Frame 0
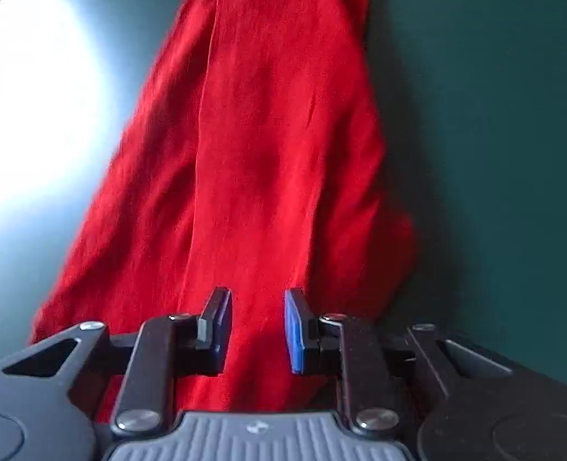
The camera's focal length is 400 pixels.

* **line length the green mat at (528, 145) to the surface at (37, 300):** 348 millimeters
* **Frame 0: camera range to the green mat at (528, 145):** 217 millimeters
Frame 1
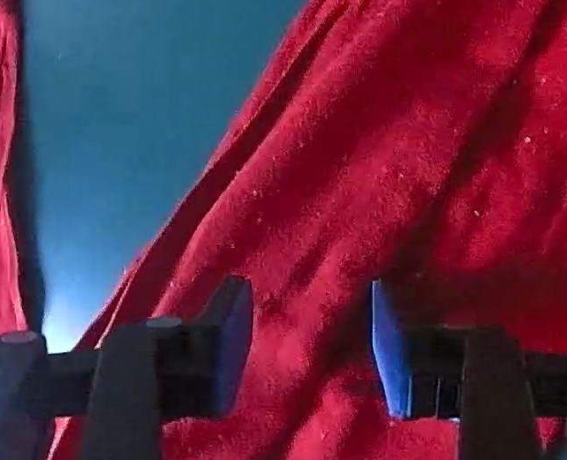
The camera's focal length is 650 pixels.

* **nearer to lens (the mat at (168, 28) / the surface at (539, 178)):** the surface at (539, 178)
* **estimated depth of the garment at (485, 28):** 181 millimeters
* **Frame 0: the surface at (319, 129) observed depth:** 224 millimeters
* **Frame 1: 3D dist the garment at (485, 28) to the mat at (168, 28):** 178 millimeters
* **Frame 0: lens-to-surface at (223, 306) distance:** 110 millimeters
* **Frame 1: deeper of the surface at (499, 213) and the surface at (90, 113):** the surface at (90, 113)
